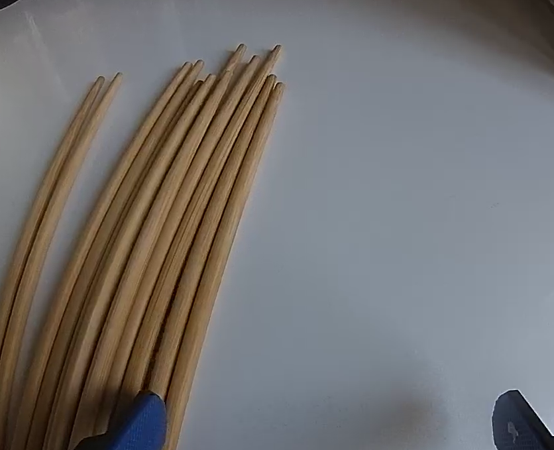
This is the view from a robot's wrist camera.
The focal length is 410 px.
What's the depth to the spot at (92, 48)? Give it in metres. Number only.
0.23
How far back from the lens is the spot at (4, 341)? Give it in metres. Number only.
0.13
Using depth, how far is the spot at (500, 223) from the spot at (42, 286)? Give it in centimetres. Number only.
19
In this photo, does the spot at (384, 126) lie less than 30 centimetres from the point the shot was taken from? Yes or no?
Yes
